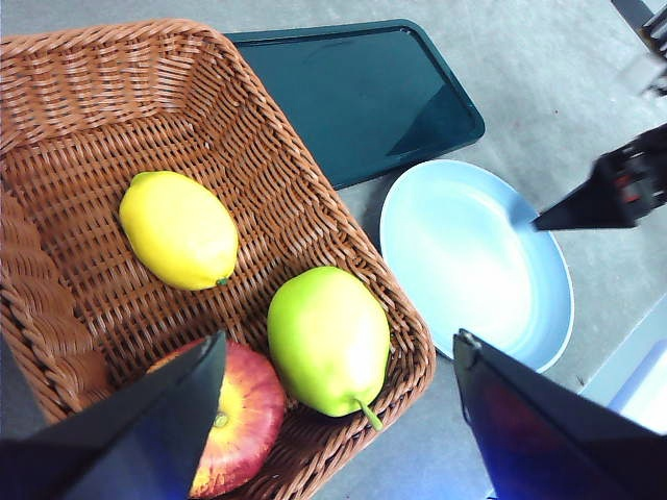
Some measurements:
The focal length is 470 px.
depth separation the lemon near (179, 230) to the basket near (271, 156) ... 67 millimetres.
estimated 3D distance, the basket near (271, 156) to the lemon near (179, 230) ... 96 millimetres.
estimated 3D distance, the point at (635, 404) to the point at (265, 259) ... 378 millimetres.
